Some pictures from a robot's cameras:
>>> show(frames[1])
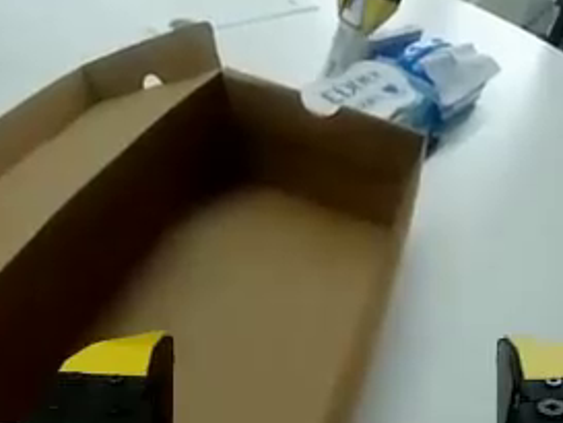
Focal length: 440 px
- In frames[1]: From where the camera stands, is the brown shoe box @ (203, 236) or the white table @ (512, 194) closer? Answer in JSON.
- {"result": "brown shoe box"}
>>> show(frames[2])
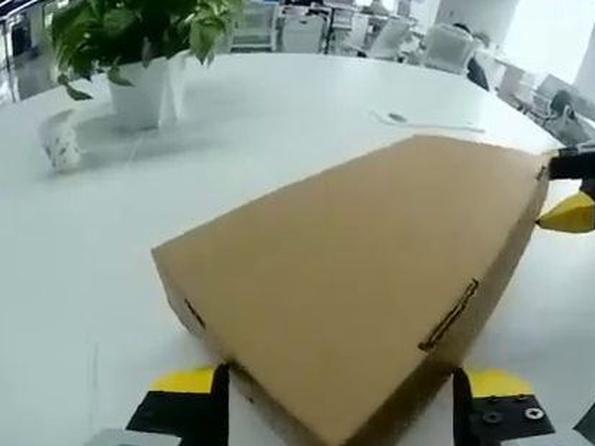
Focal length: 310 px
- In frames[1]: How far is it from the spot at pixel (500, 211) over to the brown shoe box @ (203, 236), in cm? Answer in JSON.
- {"result_cm": 26.6}
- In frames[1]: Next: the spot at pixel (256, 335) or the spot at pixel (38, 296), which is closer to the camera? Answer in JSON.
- {"result": "spot at pixel (38, 296)"}
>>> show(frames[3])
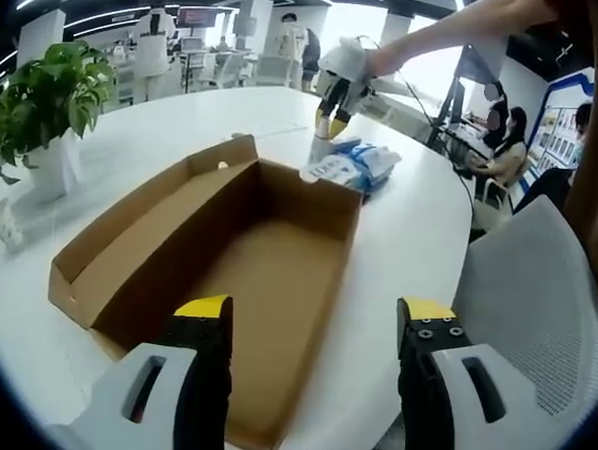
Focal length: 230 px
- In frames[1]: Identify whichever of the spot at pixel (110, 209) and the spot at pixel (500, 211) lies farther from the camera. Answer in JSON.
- {"result": "spot at pixel (500, 211)"}
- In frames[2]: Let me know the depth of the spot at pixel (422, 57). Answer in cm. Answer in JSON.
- {"result_cm": 251.9}
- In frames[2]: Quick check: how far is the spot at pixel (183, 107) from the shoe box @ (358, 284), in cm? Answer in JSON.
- {"result_cm": 56.9}
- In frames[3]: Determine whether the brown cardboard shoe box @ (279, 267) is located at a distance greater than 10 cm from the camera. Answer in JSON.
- {"result": true}
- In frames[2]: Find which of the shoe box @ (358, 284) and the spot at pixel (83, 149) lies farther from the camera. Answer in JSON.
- {"result": "spot at pixel (83, 149)"}
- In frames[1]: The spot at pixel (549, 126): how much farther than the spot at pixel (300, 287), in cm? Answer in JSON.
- {"result_cm": 22.7}
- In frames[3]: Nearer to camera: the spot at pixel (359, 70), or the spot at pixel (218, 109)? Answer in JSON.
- {"result": "spot at pixel (359, 70)"}
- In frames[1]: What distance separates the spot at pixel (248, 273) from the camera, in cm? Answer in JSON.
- {"result_cm": 28.5}
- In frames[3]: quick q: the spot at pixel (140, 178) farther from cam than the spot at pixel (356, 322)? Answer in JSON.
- {"result": true}
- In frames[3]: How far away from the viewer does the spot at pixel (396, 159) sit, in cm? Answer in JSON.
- {"result_cm": 47.6}
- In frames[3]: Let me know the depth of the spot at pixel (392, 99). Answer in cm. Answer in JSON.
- {"result_cm": 210.4}
